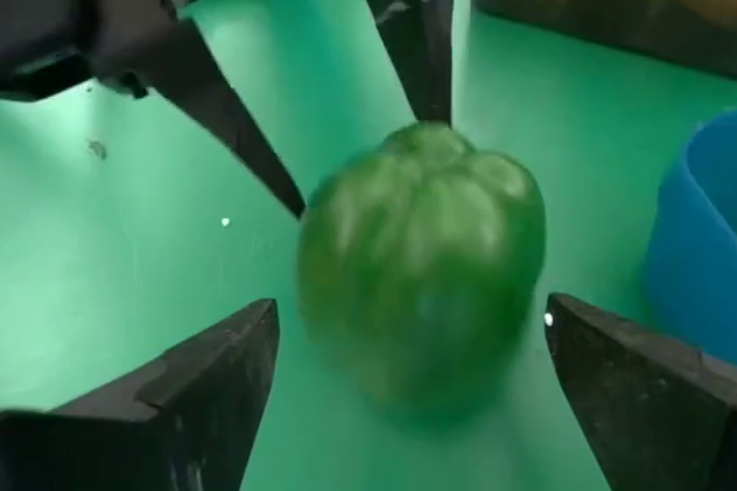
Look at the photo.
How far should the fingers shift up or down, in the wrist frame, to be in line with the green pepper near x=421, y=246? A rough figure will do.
Up by 14mm.
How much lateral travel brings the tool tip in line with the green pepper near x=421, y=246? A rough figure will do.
Right by 5mm.
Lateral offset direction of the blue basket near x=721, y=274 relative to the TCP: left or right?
Right.
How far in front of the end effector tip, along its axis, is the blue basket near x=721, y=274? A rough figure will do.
15mm.
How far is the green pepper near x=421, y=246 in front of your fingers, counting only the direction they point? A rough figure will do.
13mm.
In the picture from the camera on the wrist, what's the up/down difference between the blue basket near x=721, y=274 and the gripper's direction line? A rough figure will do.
Up by 5mm.
